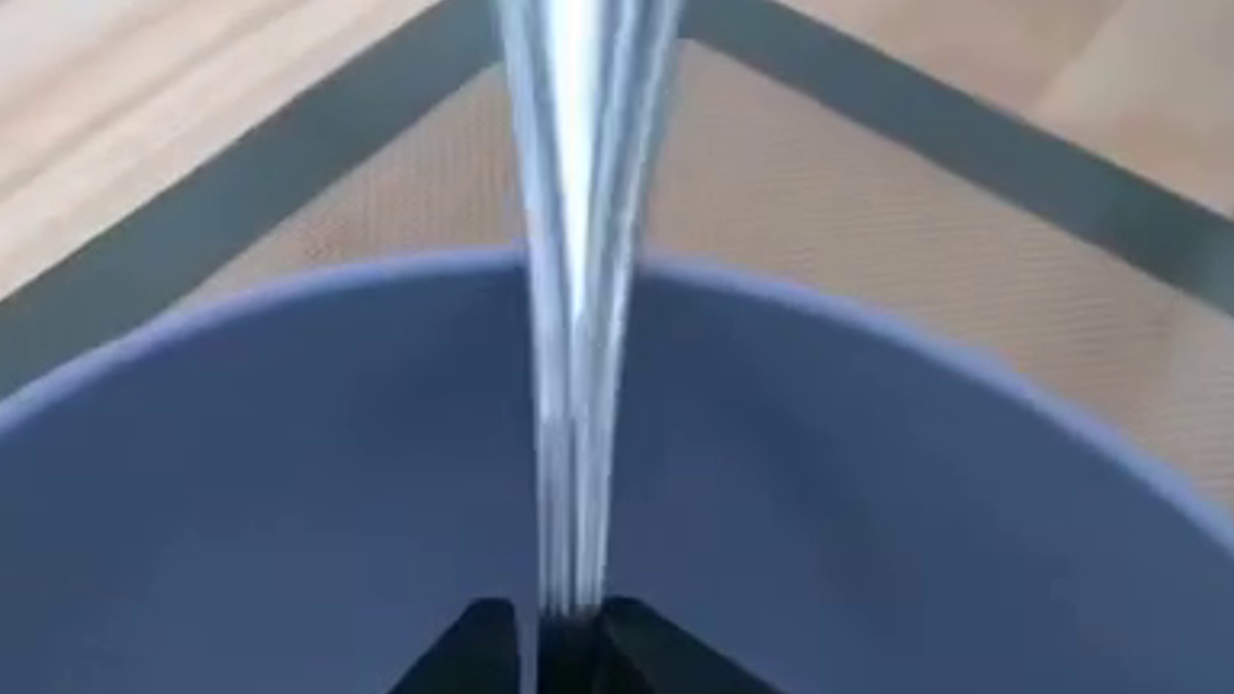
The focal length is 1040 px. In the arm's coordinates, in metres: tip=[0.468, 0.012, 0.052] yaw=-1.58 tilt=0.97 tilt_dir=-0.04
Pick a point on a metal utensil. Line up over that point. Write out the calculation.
Metal utensil: at (560, 268)
Spot straight below the gripper: (564, 653)
Offset right in the picture ≈ -0.002 m
Offset up in the picture ≈ 0.029 m
Picture right, in the arm's axes = (cos(yaw), sin(yaw)) = (cos(-1.58), sin(-1.58)) = (-0.009, -1.000)
Picture up, in the arm's axes = (-sin(yaw), cos(yaw)) = (1.000, -0.009)
Move = offset right * picture right + offset up * picture up = -0.002 * (-0.009, -1.000) + 0.029 * (1.000, -0.009) = (0.029, 0.002) m
New position = tip + move = (0.468, 0.012) + (0.029, 0.002) = (0.497, 0.014) m
Length of the move = sqrt(0.029^2 + 0.002^2) = 0.029 m
Already lined up (within 0.02 m)? 0.029 >= 0.02, so no
